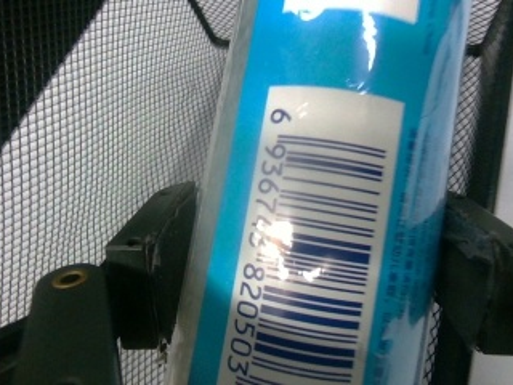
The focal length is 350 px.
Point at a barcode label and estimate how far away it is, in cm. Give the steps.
Pixel: (310, 257)
Edges: (245, 230), (383, 253)
Size in the image = sqrt((383 - 245)^2 + (253 - 230)^2) = 140 px
Physical size ≈ 2.3 cm
Distance = focal length * physical size / size in the image = 350 * 2.3 / 140 = 5.7 cm
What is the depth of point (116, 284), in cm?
6.8
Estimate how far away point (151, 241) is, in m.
0.069
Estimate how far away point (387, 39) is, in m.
0.056
